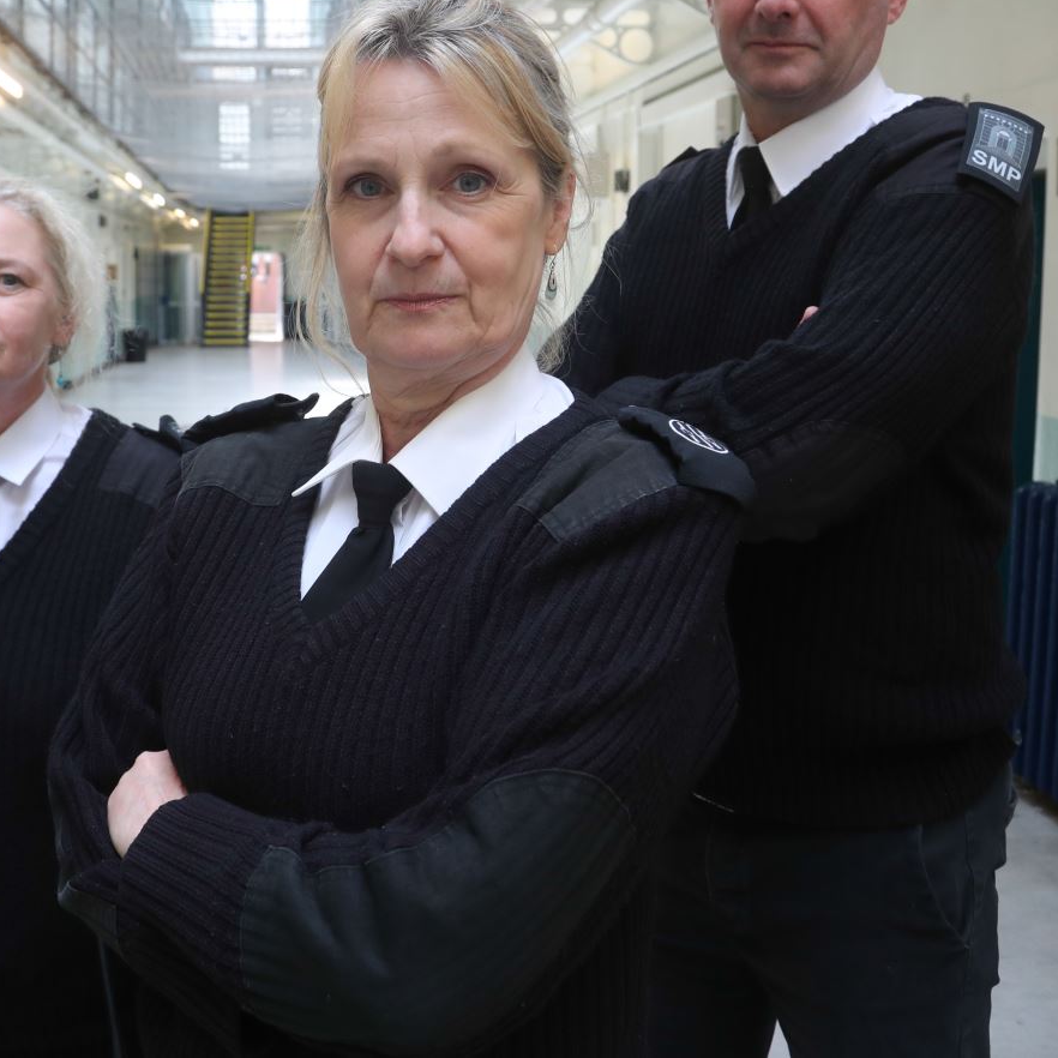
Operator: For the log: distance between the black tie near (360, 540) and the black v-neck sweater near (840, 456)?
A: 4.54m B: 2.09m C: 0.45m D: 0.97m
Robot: C
